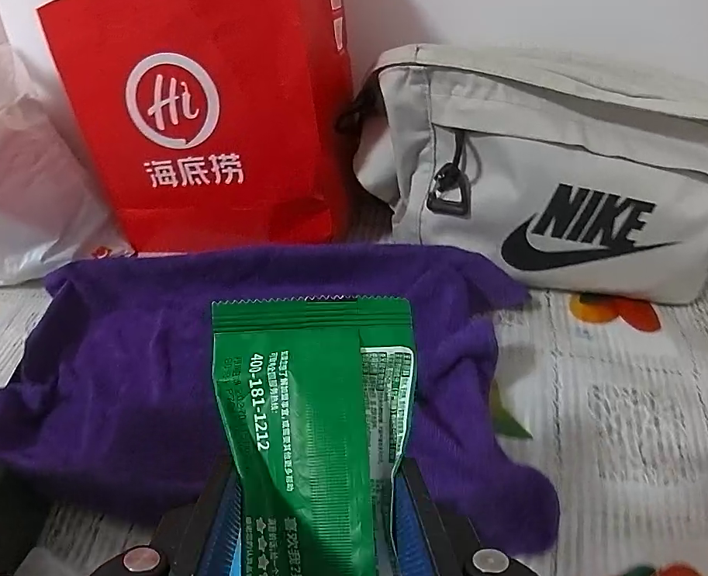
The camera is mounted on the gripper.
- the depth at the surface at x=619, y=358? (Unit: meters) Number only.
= 0.314
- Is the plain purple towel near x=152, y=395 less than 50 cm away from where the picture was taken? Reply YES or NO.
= YES
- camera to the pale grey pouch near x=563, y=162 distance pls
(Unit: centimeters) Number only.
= 30.6
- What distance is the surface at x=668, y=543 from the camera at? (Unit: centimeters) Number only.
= 20.4
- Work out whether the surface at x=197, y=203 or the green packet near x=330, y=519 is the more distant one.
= surface at x=197, y=203
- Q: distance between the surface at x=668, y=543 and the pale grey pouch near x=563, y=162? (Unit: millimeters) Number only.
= 255
